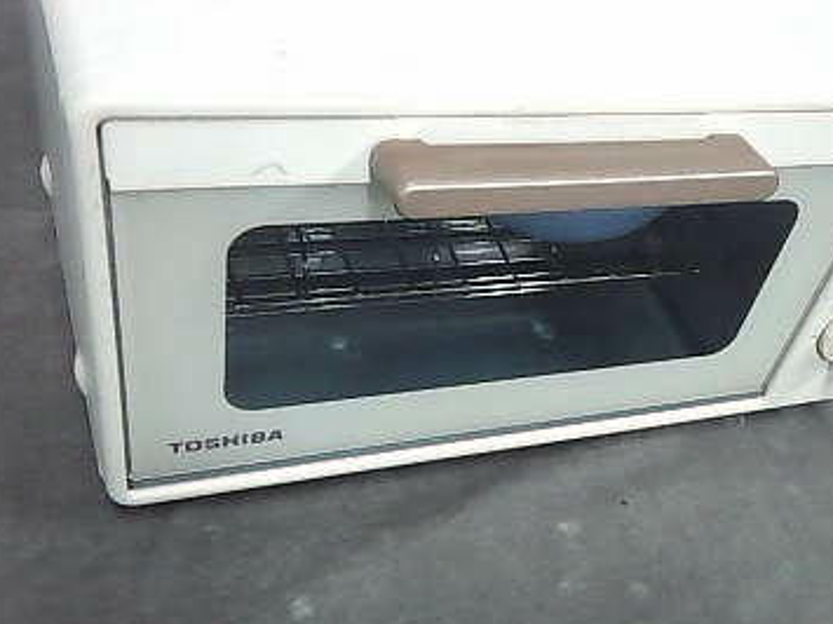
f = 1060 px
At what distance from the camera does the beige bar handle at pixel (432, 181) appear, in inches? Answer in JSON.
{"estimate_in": 12.0}

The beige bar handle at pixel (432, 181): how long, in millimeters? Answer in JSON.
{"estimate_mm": 132}

